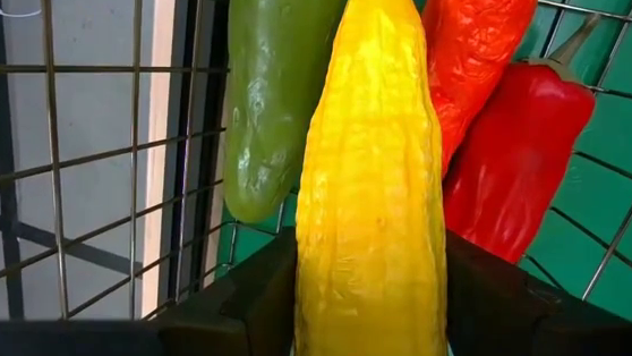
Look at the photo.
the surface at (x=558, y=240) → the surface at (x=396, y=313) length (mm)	134
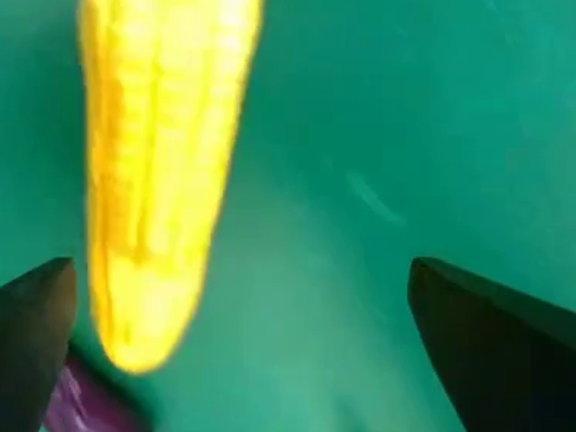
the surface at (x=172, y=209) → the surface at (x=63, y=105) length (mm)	47
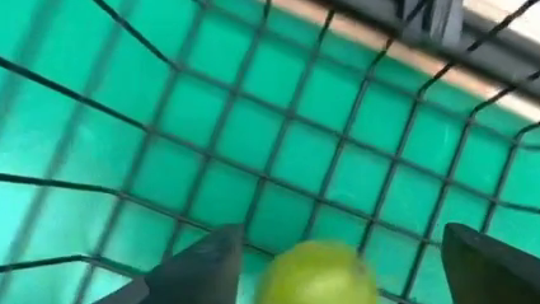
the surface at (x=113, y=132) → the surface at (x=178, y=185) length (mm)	34
